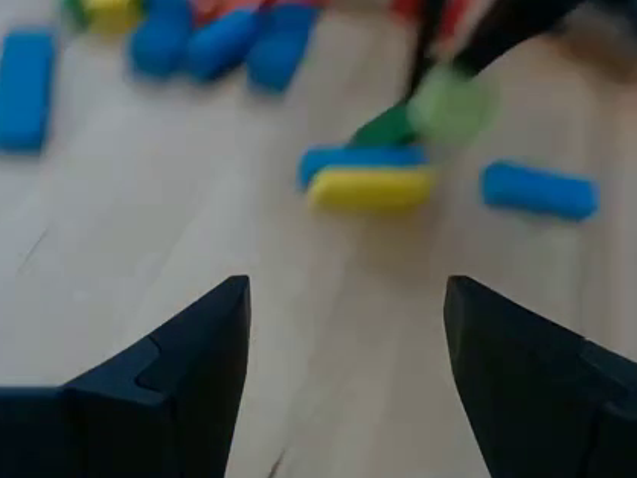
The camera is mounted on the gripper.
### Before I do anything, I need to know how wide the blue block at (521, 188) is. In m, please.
Approx. 0.029 m.

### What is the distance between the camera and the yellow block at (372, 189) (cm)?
Approx. 29.9 cm.

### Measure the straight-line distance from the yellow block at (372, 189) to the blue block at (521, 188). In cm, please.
Approx. 11.0 cm.

